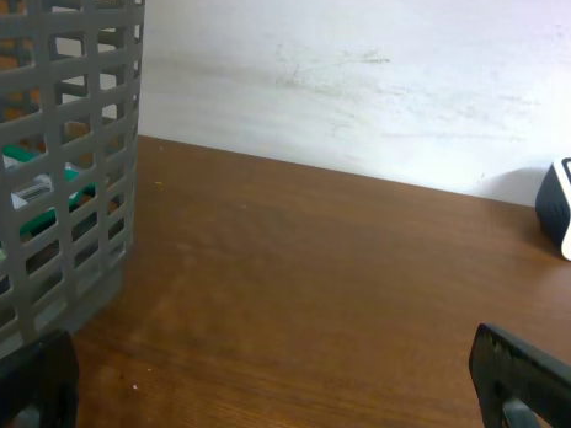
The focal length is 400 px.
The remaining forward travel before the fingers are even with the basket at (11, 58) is 0.305 m.
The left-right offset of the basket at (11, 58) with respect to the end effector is 0.237 m left.
